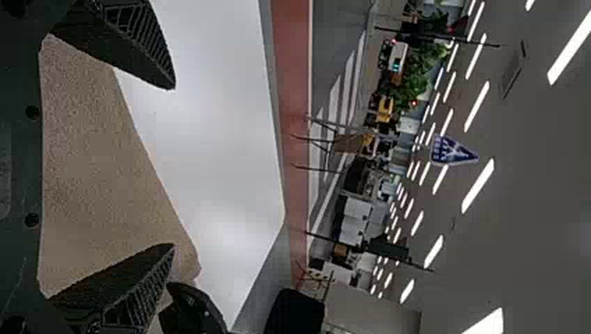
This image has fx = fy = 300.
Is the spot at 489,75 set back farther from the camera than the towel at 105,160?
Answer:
yes
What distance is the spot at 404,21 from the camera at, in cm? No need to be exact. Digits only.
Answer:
742
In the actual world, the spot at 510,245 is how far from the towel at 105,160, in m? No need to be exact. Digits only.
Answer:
4.20
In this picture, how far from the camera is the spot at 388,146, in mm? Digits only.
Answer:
8819
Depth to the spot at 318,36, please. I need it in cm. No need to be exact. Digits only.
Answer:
339
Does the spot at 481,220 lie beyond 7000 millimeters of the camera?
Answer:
no
